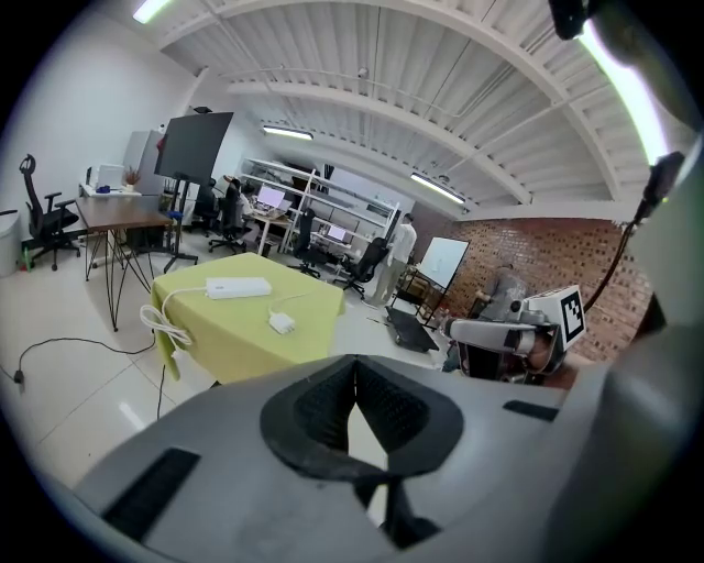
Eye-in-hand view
range the spot at x=342, y=320 to the strip located at x=238, y=289: 1.69m
the spot at x=329, y=287–the spot at x=316, y=146 distance: 4.28m
lens-to-spot at x=385, y=147 distance: 2.92m
sensor-to-strip located at x=238, y=289 distance: 0.49m
the spot at x=316, y=146 depth from viewpoint: 3.47m
the spot at x=243, y=294 camera range: 0.50m
